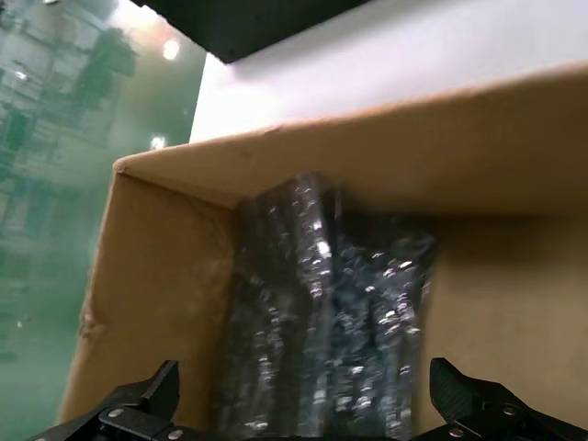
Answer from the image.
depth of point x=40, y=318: 243.6 centimeters
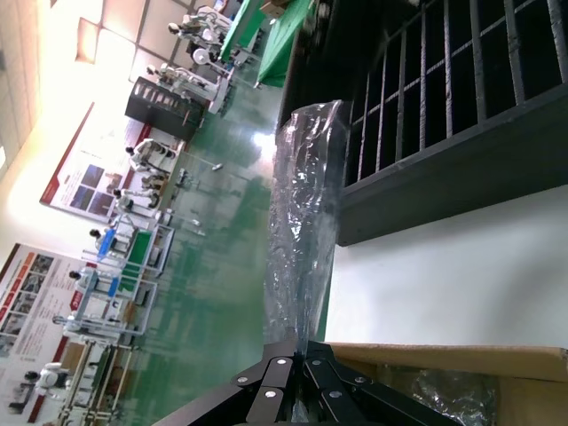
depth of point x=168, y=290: 552.5 centimeters
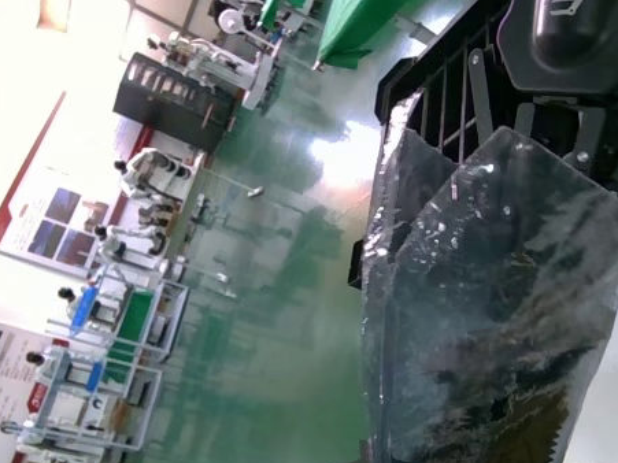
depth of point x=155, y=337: 622.6 centimeters
